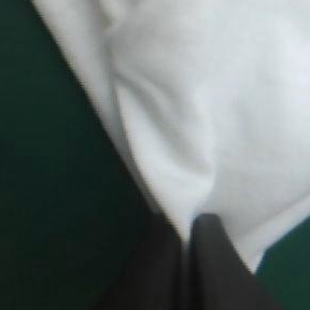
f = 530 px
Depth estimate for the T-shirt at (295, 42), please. 4.5 in
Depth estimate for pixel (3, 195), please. 4.8 in
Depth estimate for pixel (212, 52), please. 4.4 in
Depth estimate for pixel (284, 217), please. 5.2 in
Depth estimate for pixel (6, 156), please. 4.7 in
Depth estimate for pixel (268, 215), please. 5.0 in
